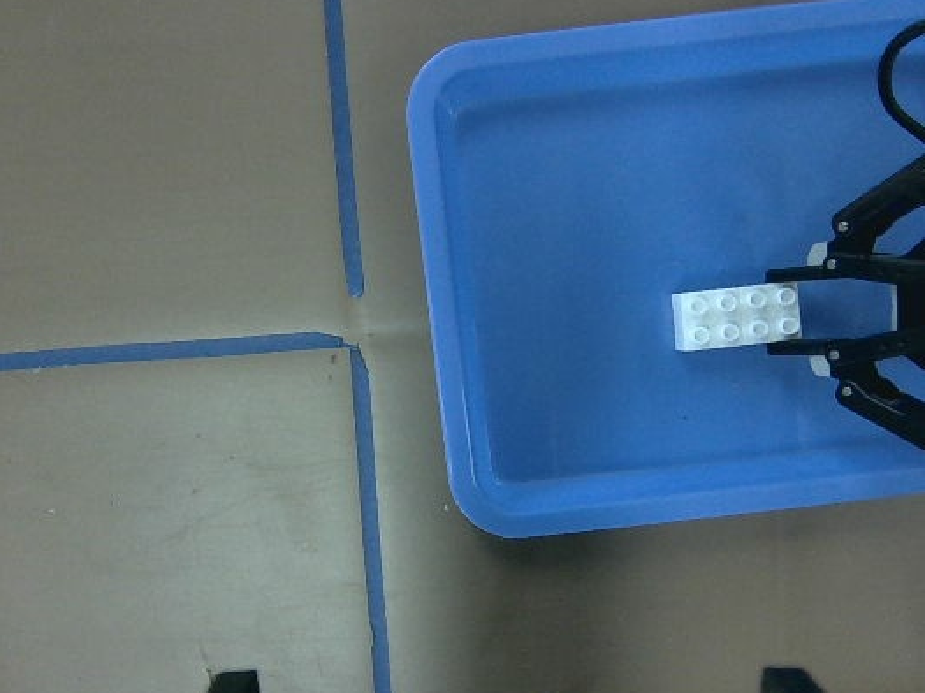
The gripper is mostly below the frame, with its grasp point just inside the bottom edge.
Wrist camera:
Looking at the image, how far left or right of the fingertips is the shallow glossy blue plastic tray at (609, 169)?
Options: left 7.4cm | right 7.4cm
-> right 7.4cm
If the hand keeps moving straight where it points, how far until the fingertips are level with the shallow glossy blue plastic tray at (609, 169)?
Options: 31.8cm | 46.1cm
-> 31.8cm
